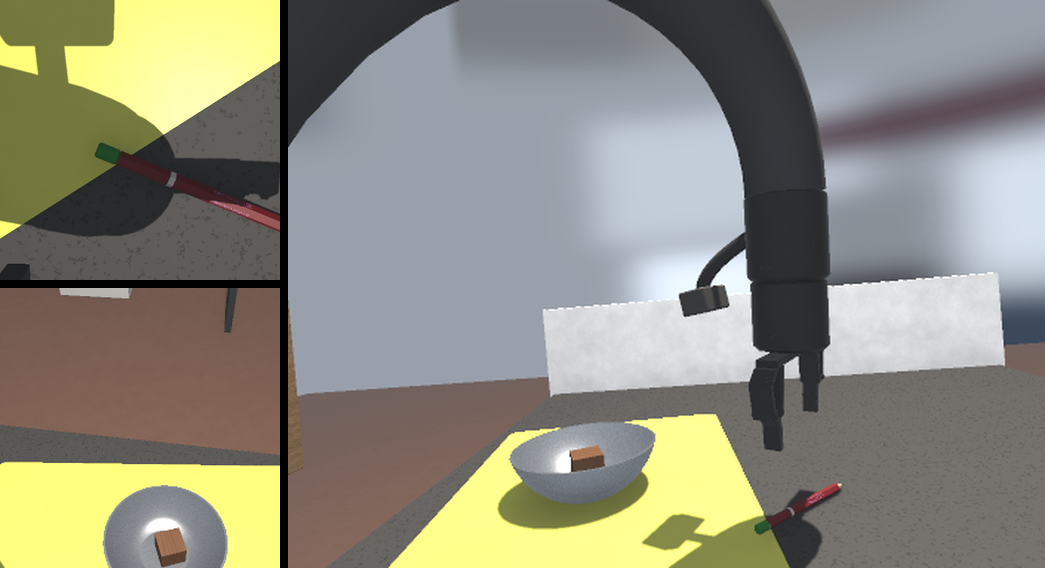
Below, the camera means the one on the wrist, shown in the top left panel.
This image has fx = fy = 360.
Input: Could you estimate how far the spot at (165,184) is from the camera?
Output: roughly 197 mm
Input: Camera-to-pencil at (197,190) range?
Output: roughly 197 mm
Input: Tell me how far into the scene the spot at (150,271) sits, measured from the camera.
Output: roughly 216 mm
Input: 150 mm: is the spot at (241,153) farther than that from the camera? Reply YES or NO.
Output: YES
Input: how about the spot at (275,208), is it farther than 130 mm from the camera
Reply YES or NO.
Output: YES
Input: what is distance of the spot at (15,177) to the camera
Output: roughly 203 mm
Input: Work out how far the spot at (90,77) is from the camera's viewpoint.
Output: roughly 193 mm
